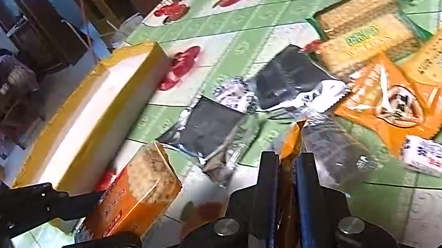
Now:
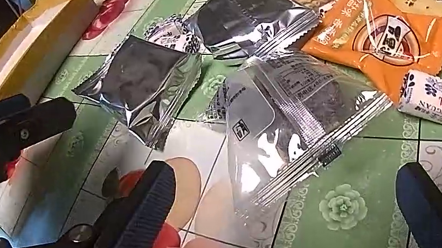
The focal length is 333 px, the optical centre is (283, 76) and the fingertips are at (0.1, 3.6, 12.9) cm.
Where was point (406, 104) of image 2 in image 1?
[402, 162]
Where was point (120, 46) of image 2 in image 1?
[193, 104]
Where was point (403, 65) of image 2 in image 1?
[408, 127]
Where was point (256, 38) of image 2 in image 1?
[298, 104]
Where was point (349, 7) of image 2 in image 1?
[370, 77]
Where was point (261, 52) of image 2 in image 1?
[302, 116]
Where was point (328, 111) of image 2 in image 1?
[342, 168]
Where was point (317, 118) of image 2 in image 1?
[332, 173]
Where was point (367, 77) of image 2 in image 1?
[380, 137]
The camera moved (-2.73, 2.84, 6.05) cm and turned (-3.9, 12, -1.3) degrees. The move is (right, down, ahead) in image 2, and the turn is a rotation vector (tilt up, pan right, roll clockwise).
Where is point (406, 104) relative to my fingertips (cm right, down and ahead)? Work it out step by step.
Match in image 1: (402, 162)
Lens distortion: significant, but it mostly cancels in the depth
Without the rotation = (402, 162) rotated by (3.9, -12, 1.3) degrees = (325, 136)
Disparity in x = 325 - 406 = -81 px
Pixels from centre = 325 - 283 = 42 px
Depth = (focal length * move right - pixels from centre * move ahead) / disparity = (333 * (-2.73) - 42 * 6.05) / (-81) = (-909.09 - 254.1) / (-81) = -1163.19 / (-81) = 14.4 cm
Right of the camera: about 5.5 cm
Down from the camera: about 1.3 cm
From the fingertips = (right, down, depth) - fingertips = (5.5, 1.3, 14.4) - (0.1, 3.6, 12.9) = (5.4, -2.3, 1.5) cm
Between the fingers? no
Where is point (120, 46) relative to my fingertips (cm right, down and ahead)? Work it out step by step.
Match in image 1: (193, 104)
Lens distortion: too large to triangulate
Depth by eye: about 24.0 cm
Right of the camera: about -12.9 cm
Down from the camera: about -2.4 cm
From the fingertips = (right, down, depth) - fingertips = (-12.9, -2.4, 24.0) - (0.1, 3.6, 12.9) = (-13.0, -6.0, 11.1) cm
Between the fingers? no
